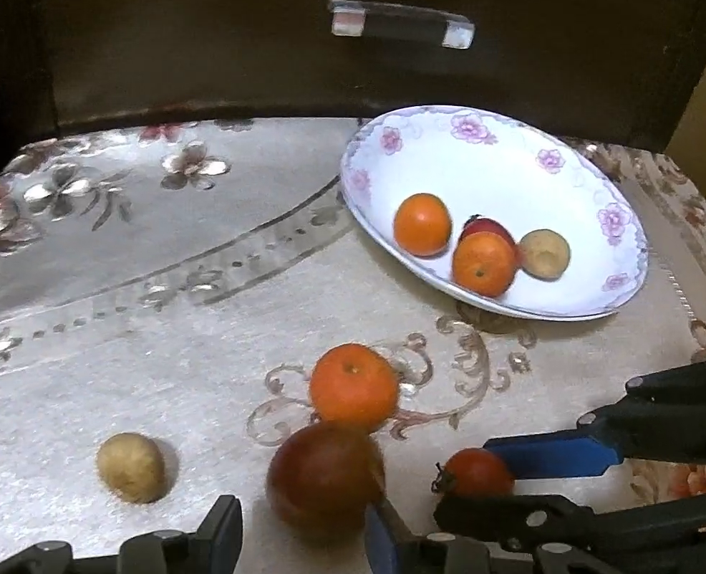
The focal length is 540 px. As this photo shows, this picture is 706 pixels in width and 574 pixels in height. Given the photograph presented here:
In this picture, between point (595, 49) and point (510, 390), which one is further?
point (595, 49)

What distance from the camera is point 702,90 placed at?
2.630 ft

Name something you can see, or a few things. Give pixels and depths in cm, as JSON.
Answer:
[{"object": "white flowered plate", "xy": [479, 174], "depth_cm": 33.7}, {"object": "dark red-brown fruit", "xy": [324, 473], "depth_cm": 16.2}, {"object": "red tomato", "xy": [475, 473], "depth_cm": 17.8}, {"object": "metal handle", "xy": [399, 24], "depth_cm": 30.3}, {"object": "small tan fruit", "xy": [130, 467], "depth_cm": 16.2}]

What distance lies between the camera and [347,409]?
0.196 m

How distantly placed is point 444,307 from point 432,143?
0.128 metres

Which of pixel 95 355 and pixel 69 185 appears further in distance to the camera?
pixel 69 185

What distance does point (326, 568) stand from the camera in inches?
6.75

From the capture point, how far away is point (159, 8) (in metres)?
0.279

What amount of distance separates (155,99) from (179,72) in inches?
1.02

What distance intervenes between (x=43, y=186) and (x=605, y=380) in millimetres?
338

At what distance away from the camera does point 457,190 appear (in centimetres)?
32.4

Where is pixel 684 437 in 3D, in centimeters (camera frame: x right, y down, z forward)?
(11.2, 4.4, 14.8)

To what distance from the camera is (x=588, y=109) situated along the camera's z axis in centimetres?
38.5

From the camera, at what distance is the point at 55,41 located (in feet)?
0.899

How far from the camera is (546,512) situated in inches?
5.43

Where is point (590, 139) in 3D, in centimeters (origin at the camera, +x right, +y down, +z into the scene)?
(19.9, -13.0, 40.6)

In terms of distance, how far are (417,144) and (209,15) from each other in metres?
0.154

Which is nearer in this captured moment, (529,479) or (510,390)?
(529,479)
